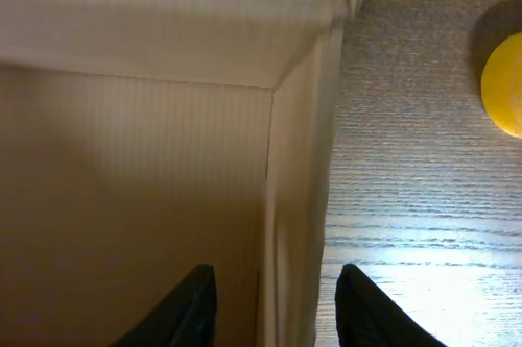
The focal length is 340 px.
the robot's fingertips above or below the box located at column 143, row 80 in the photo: below
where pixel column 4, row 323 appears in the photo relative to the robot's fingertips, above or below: below
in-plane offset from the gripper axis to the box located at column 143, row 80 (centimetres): 6.3 left; 3.7 up
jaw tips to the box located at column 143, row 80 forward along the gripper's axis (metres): 0.083
